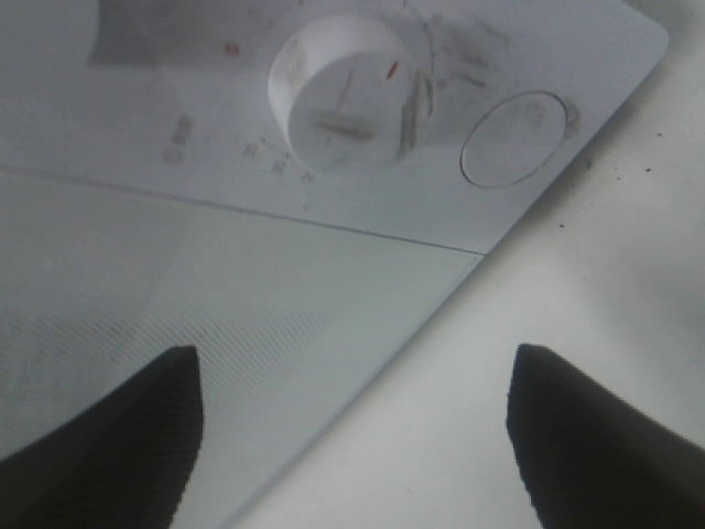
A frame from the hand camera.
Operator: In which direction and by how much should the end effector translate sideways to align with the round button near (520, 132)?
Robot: Right 0.052 meters
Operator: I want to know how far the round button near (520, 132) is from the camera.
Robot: 0.167 meters
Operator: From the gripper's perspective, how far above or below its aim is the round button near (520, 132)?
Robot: Up 0.044 meters
